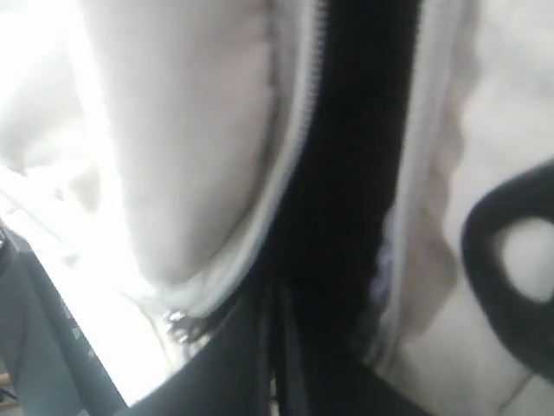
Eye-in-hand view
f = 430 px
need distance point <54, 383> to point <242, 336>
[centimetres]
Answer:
Around 52.3 cm.
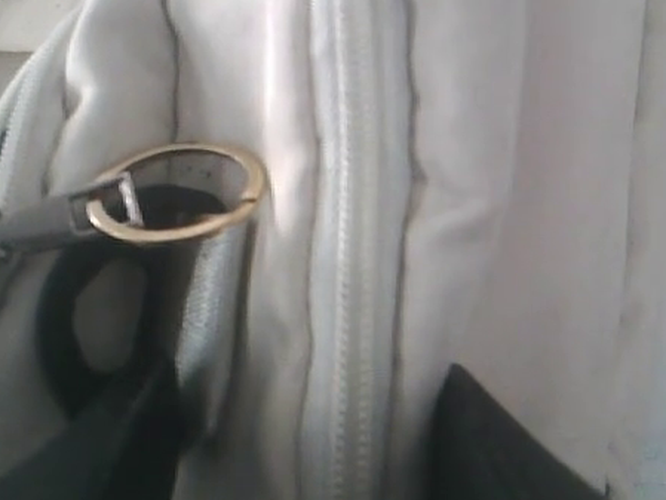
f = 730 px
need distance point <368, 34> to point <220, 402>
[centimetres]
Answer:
Around 5.7 cm.
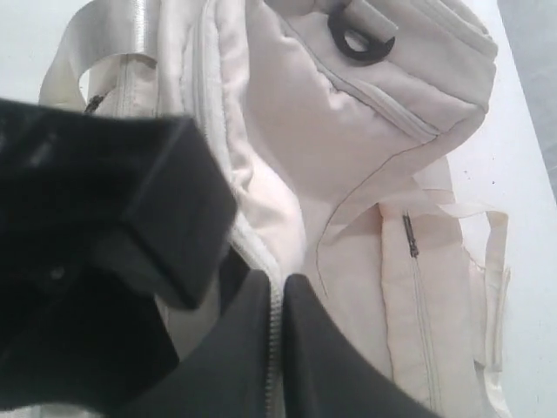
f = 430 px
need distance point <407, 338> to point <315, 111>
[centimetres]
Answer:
Around 22.3 cm.
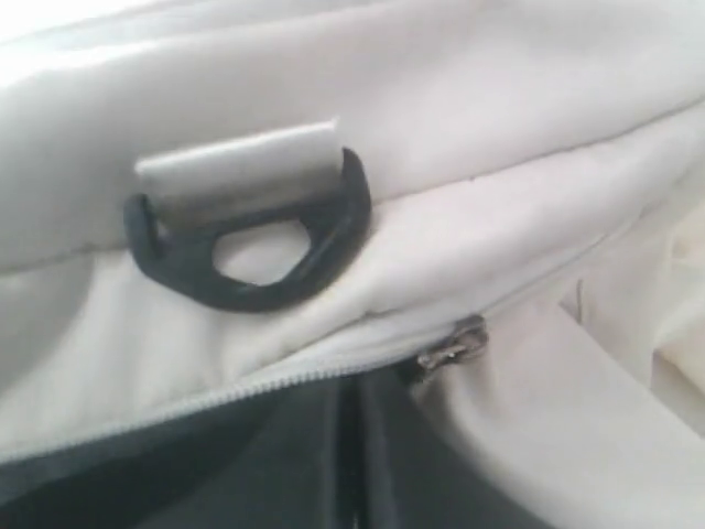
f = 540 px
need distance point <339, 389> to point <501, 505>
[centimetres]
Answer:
Around 3.7 cm.
